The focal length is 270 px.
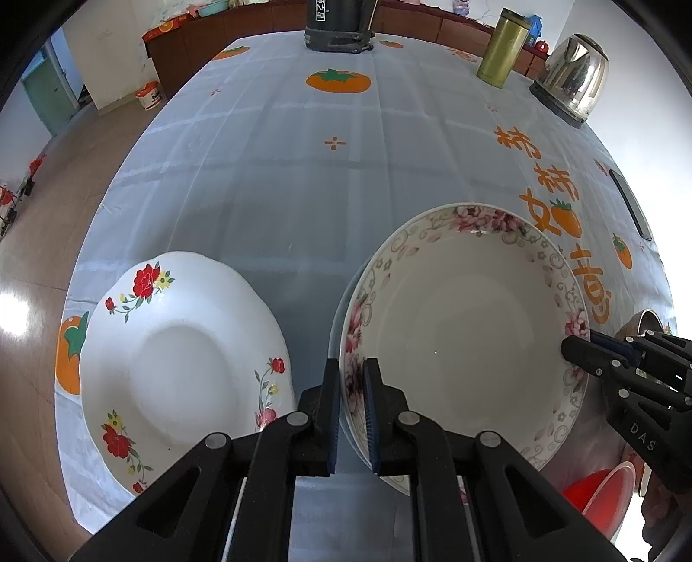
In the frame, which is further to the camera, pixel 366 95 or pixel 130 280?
pixel 366 95

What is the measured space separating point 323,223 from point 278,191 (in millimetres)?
52

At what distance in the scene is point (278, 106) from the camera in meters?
0.250

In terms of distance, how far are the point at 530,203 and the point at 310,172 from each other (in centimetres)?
22.9

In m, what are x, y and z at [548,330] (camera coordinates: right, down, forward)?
(0.140, 0.023, 0.147)

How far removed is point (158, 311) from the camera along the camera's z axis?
0.511ft

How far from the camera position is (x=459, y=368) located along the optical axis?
14.5 centimetres

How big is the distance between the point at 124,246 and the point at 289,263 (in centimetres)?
17.4

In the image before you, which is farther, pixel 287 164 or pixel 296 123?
pixel 296 123

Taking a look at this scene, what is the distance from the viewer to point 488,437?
0.063m

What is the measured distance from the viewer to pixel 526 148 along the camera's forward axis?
262 millimetres

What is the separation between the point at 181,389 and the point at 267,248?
0.394ft

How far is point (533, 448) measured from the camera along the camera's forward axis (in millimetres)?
118

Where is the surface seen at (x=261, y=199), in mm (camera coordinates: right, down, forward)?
(-72, -82, 202)

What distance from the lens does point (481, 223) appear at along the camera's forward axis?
0.147 meters

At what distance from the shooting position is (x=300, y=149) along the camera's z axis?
0.223 meters

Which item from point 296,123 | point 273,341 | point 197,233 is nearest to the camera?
point 273,341

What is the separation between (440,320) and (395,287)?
3.4 centimetres

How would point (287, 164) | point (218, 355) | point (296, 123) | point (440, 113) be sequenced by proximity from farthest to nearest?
point (440, 113) > point (296, 123) > point (287, 164) > point (218, 355)

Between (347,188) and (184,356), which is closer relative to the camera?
(184,356)

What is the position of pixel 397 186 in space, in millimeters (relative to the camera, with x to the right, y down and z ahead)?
(42, -96, 213)

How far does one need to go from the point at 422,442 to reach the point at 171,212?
254 mm

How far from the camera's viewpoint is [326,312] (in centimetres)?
17.4
